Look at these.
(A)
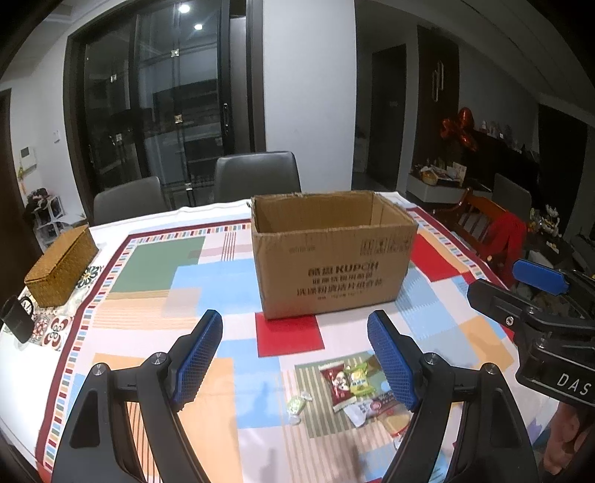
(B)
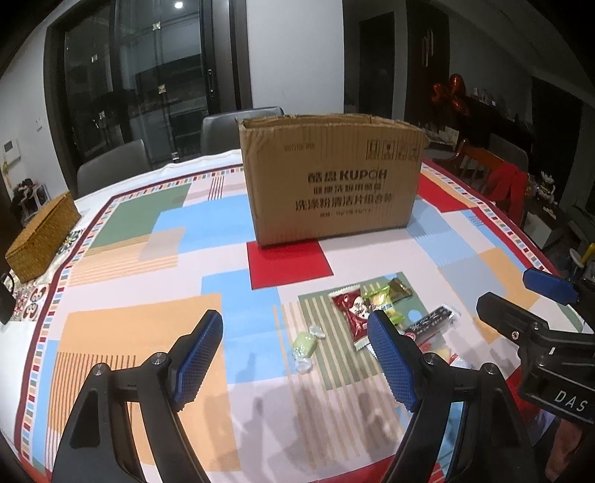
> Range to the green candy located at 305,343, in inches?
approximately 7.5 in
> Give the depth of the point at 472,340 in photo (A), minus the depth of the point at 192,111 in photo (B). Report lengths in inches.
-83.5 in
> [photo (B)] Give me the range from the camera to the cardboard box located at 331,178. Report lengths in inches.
approximately 9.8 in
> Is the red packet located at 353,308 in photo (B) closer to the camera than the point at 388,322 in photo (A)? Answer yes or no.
no
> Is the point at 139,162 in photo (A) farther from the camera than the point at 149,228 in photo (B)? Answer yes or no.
yes
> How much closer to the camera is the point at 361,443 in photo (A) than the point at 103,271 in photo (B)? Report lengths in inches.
3.4 in
